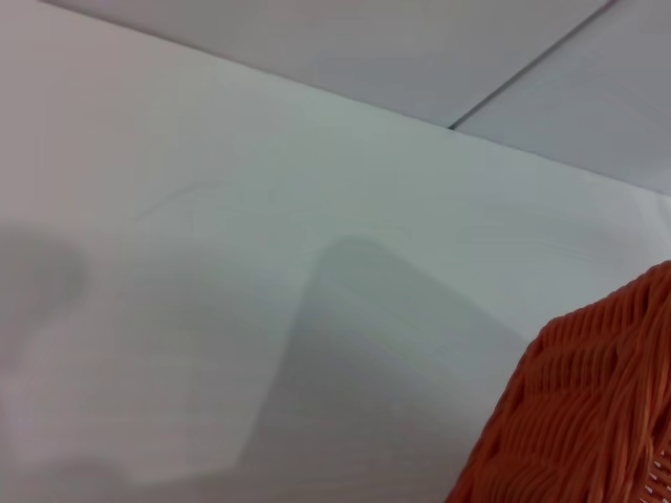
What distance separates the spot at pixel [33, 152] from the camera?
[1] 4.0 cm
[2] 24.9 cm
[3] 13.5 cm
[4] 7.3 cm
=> 2
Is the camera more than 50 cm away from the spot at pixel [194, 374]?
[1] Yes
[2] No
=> 2
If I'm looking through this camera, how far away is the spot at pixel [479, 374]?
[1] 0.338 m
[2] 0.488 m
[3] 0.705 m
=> 1
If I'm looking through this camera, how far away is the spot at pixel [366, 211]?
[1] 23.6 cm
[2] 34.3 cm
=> 2
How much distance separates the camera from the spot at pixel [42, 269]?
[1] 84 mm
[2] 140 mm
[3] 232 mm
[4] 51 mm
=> 3
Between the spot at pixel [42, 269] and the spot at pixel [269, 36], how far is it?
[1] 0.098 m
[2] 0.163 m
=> 2
